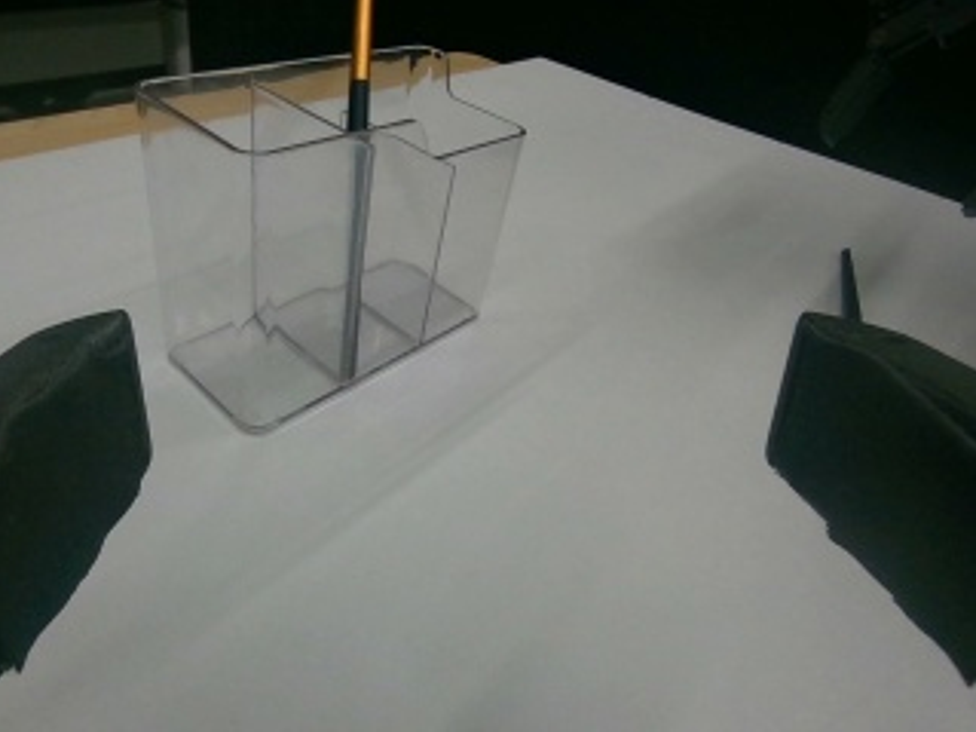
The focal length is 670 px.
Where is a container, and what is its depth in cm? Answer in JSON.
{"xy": [331, 228], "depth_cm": 20.0}
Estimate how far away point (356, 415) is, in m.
0.245
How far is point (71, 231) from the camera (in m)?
0.315
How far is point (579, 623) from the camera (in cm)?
19.0
